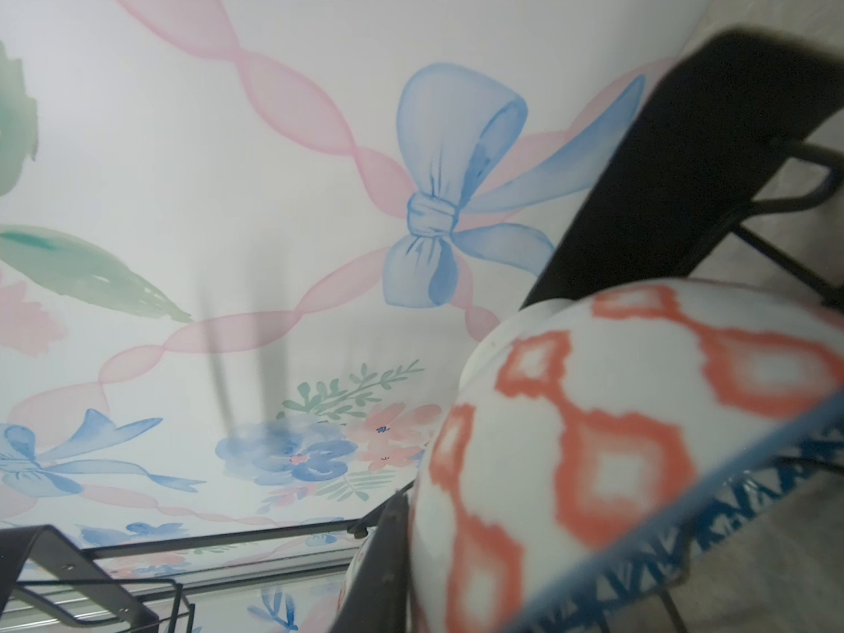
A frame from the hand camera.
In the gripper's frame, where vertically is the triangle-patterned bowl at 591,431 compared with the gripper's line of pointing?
4.8cm up
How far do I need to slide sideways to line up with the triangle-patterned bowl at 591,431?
2.4cm to the right
